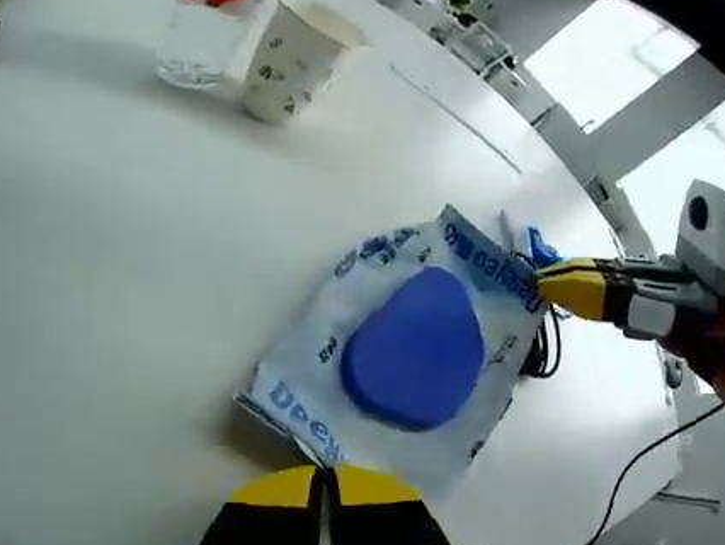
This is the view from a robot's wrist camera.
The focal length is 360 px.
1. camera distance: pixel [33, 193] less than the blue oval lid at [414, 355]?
yes
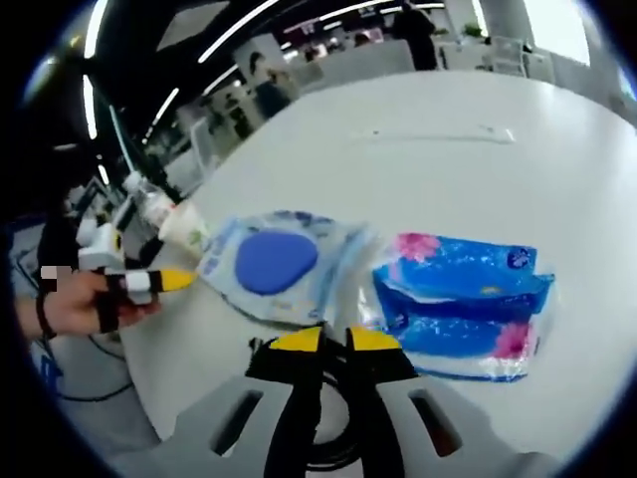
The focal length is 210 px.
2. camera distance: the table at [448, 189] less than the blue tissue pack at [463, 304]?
no
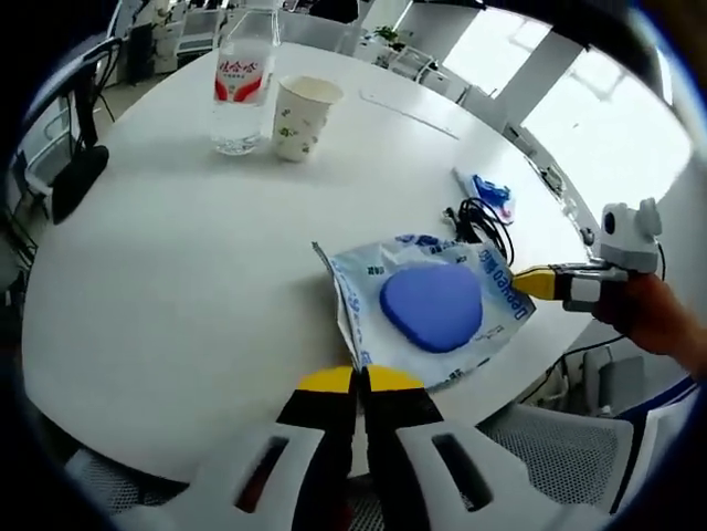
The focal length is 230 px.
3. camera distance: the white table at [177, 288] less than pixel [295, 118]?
yes
